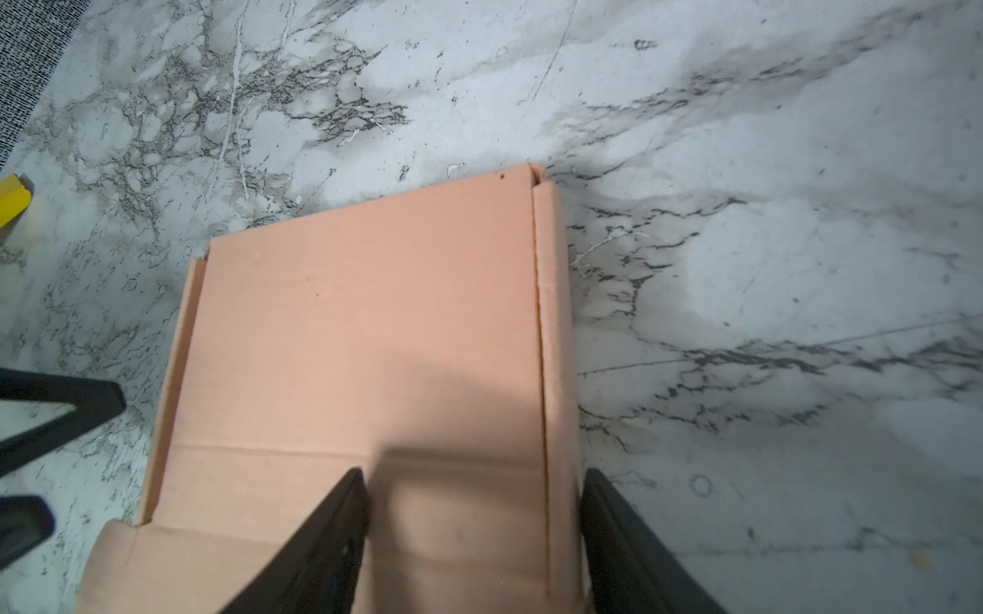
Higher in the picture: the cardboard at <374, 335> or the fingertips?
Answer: the cardboard at <374, 335>
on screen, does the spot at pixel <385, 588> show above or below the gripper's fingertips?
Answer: below
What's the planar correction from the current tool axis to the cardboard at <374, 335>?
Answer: left 0.035 m, up 0.028 m
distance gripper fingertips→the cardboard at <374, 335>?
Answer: approx. 0.054 m
